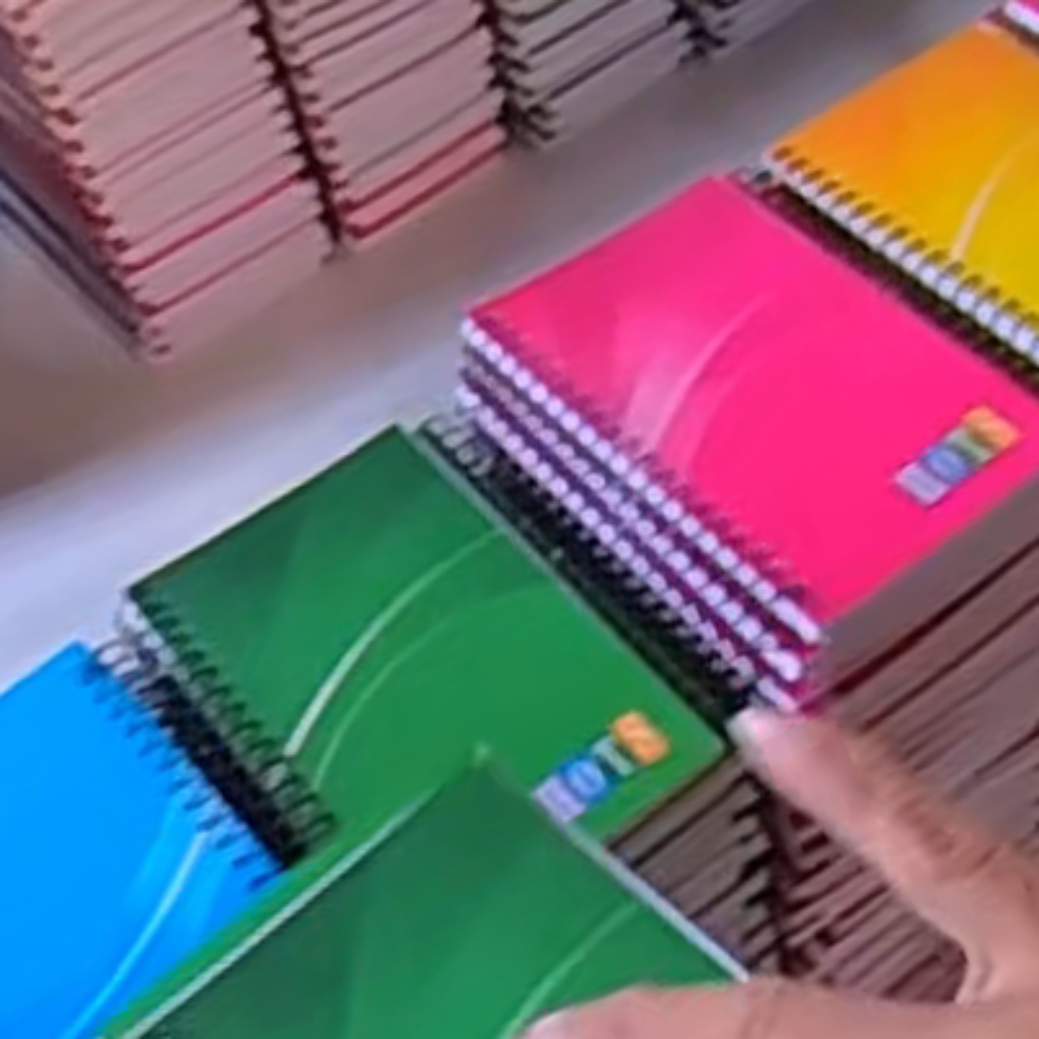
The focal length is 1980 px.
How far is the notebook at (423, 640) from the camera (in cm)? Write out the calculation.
Edges: (319, 471), (610, 842)
Physical size: about 10.8 cm
Apparent size = sqrt((610 - 319)^2 + (842 - 471)^2) = 472 px
Distance = focal length * physical size / apparent size = 1980 * 10.8 / 472 = 45.3 cm
